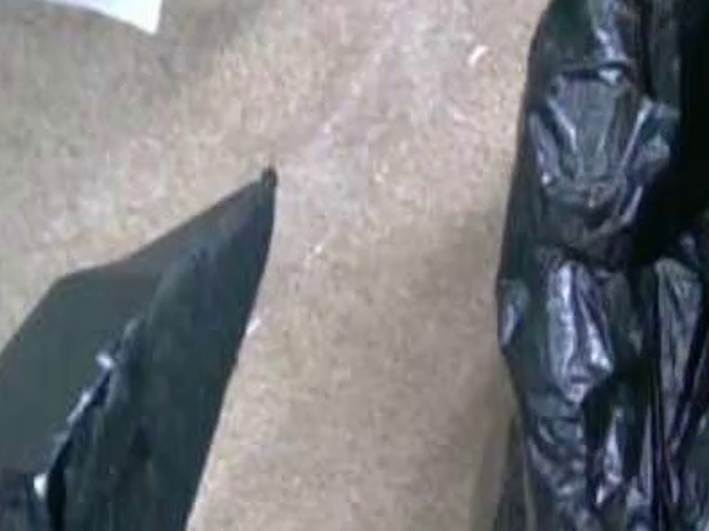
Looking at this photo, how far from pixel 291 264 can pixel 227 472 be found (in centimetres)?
7.7

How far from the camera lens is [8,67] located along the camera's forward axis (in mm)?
458

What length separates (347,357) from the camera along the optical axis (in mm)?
424

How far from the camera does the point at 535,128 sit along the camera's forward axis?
159mm

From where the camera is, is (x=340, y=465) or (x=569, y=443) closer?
(x=569, y=443)

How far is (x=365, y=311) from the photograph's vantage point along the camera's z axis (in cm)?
42.7

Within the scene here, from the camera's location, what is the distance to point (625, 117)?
156 millimetres

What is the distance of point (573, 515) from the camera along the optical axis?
0.470 ft

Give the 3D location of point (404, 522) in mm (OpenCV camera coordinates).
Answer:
(24, 89, 412)

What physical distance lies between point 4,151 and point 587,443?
0.37 metres

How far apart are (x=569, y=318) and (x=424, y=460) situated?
0.27m

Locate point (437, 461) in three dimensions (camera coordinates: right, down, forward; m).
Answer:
(0.039, 0.069, 0.414)

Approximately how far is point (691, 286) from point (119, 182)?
0.28 m

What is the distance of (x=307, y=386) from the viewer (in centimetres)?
42.4

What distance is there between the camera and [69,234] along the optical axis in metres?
0.44

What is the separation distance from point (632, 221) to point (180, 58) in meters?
0.34

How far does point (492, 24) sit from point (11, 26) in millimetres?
232

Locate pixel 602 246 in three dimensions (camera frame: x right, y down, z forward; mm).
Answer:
(44, -2, 151)

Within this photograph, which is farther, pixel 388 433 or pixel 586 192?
pixel 388 433

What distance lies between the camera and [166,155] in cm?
44.6
